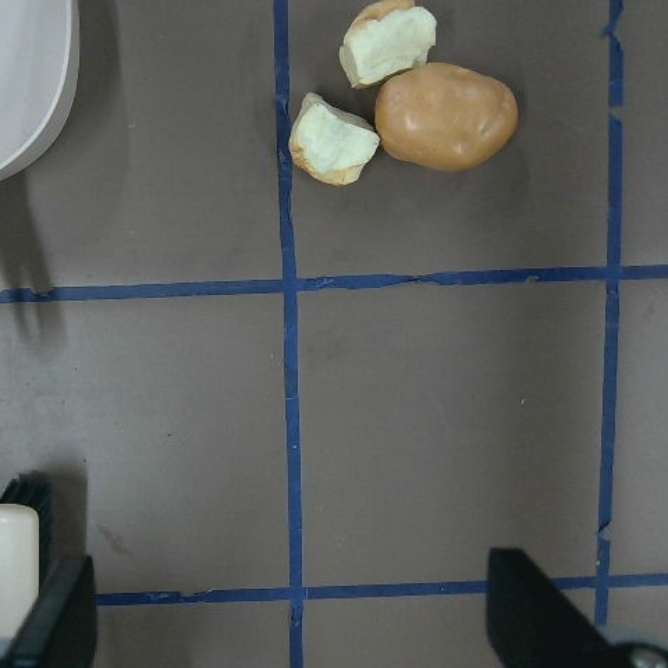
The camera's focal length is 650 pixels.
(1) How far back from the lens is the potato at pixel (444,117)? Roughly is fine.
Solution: 42 cm.
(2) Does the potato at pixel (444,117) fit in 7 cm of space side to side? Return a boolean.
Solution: False
